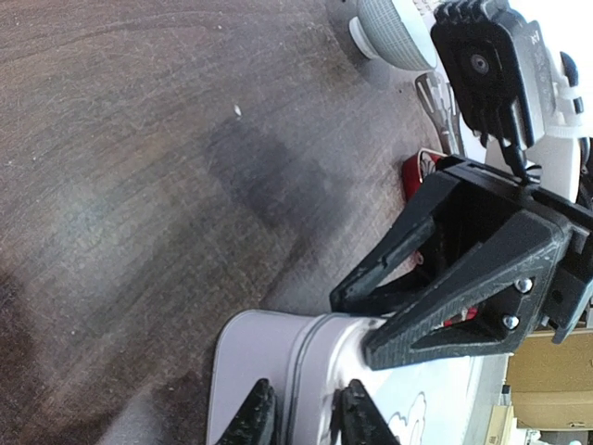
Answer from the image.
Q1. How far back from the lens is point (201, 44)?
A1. 13.4 cm.

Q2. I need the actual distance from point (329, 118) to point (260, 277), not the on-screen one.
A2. 12.5 cm.

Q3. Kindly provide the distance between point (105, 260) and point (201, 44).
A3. 11.4 cm.

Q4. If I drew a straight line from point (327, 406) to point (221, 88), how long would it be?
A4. 14.5 cm.

